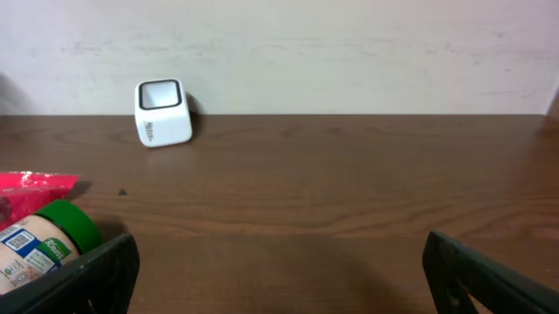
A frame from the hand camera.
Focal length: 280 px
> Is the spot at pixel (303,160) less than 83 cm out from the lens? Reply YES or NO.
YES
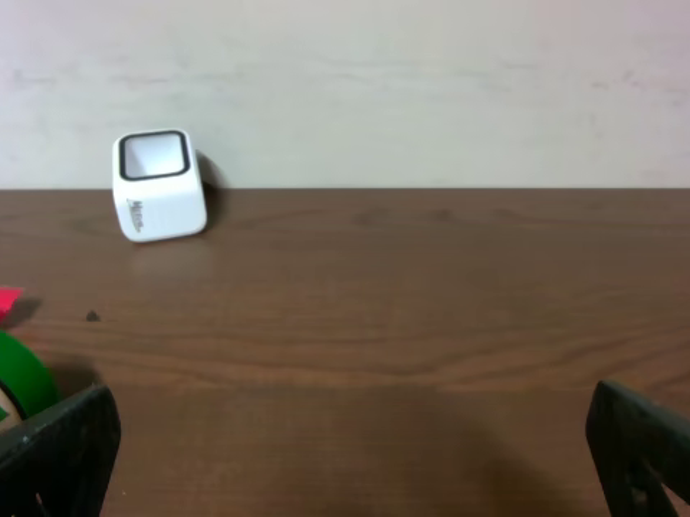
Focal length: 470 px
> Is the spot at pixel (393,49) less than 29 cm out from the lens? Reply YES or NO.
NO
